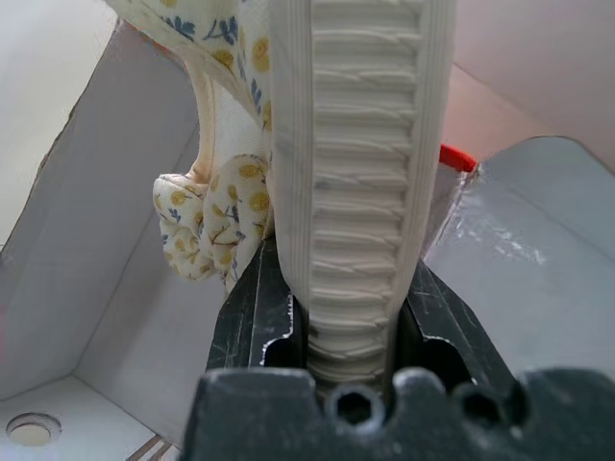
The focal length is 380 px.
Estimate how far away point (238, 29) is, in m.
0.069
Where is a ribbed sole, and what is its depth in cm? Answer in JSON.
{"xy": [361, 66], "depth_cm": 5.4}
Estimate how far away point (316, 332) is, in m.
0.062
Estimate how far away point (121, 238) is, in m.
0.215
